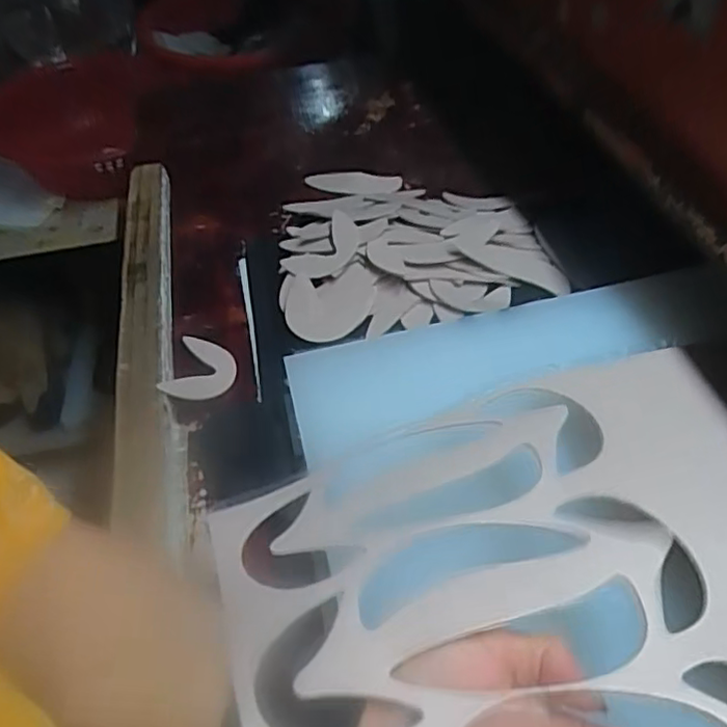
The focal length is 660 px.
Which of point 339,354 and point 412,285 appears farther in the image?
point 412,285

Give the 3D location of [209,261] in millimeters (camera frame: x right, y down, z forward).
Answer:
(-139, -92, 595)

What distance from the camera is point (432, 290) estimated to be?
0.519m

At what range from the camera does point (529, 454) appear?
1.060 ft

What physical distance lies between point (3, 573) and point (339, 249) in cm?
33.8

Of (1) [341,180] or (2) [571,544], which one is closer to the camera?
(2) [571,544]

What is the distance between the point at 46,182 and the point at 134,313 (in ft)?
2.413

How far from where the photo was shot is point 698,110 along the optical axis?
1.286ft

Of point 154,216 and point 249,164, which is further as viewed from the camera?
point 249,164

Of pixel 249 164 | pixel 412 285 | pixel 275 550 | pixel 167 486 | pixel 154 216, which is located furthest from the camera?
pixel 249 164

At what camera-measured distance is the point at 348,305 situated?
51.2 cm

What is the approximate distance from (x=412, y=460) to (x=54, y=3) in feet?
3.878

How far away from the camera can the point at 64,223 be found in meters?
1.018

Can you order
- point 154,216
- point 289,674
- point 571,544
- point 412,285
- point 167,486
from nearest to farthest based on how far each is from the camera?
1. point 289,674
2. point 571,544
3. point 167,486
4. point 412,285
5. point 154,216

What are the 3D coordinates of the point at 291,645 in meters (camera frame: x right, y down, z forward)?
(-0.028, 0.109, 0.255)

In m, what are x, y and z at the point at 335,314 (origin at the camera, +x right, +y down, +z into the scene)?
(-0.021, -0.038, 0.508)

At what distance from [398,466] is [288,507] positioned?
60mm

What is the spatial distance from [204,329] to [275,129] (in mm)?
310

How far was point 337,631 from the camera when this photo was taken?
0.844ft

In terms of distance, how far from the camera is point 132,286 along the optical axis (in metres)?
0.551

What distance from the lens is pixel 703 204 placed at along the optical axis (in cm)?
40.0

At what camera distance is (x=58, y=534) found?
1.002 feet

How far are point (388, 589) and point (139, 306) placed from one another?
13.65 inches
